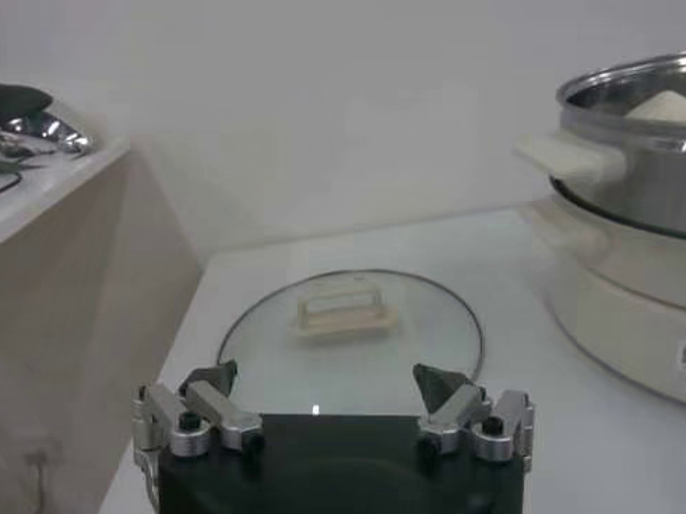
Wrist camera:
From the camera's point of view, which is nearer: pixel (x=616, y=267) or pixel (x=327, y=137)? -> pixel (x=616, y=267)
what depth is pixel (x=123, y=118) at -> 642 mm
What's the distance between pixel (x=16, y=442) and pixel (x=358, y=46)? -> 1026 mm
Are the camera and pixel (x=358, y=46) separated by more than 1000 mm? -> no
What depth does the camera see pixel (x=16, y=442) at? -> 918 mm
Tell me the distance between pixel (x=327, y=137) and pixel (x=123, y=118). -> 296 mm
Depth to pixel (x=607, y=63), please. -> 634 mm
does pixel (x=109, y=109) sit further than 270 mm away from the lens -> yes
